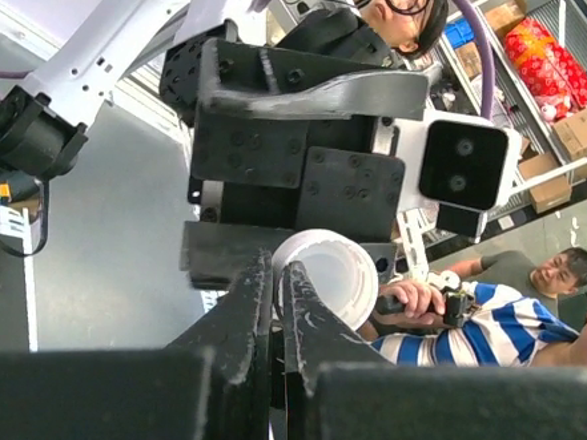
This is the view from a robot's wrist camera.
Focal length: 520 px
How distant is the surface at column 100, row 406 from the surface at column 361, row 162? A rough figure will do.
Answer:
22 cm
How distant is the surface at column 329, row 125 from the surface at column 557, row 31? A rough figure will do.
Answer:
390 cm
How distant is the surface at column 131, row 330 from the surface at column 368, row 197? A rough figure will do.
Answer:
53 cm
From the camera, how far is the surface at column 361, row 162? A rough figure will do.
Answer:
24 cm
closer to camera: the surface at column 131, row 330 or the surface at column 557, row 31?
Answer:
the surface at column 131, row 330
At what distance from the camera does the surface at column 329, row 125 appear? A rough figure will do.
Answer:
25 cm
Quick one: how much further out is the surface at column 17, row 204 than the surface at column 100, row 406? A rough figure will do.
Answer:
58 cm
How much distance separates the camera from the surface at column 368, row 197? A rough figure will do.
Answer:
25 cm
